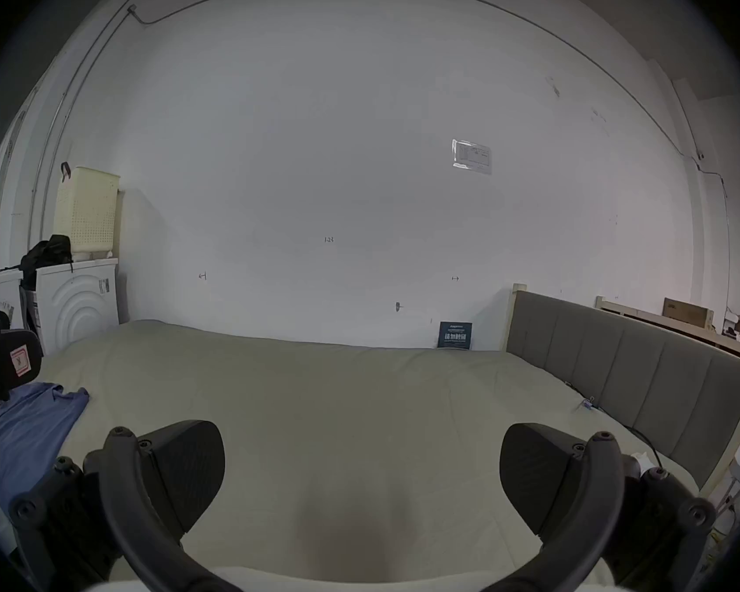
**Distance, the point at (321, 315) to the point at (242, 251), in meters?**
0.487 meters.

**Depth reading at the point at (157, 231), in meters?**
0.995 meters.

**Looking at this photo, what's the depth of the point at (476, 301), in meters?**
1.173 meters.

**please estimate depth for the point at (242, 251)
Use meters.**
1.055 meters.

**Estimate how far from the lens the point at (321, 315) is. Use meters.**
1.124 meters.

**What's the distance to the point at (293, 101) from the camera position, in meters?**
0.957 meters.

**How far away from the viewer does the point at (218, 361) sit, in meters?**
0.750 meters.

**camera to the point at (252, 376) distance pls
Use meters.**
0.686 meters.

